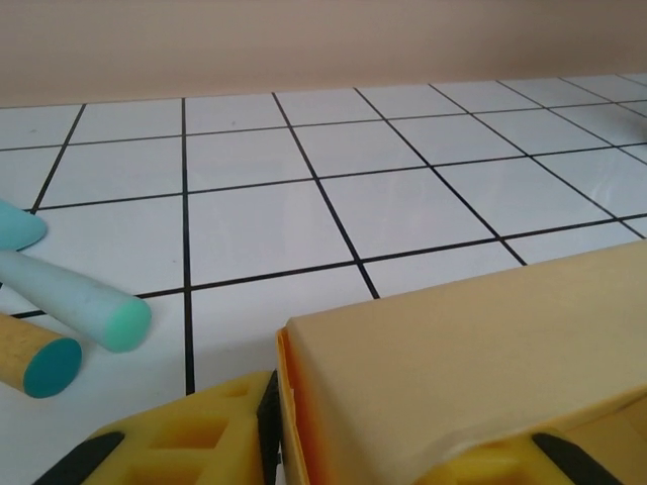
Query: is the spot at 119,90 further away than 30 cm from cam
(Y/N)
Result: Y.
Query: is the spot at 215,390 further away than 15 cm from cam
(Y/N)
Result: N.
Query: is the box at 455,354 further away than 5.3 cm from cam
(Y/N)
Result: Y.
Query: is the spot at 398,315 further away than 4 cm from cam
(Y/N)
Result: Y.
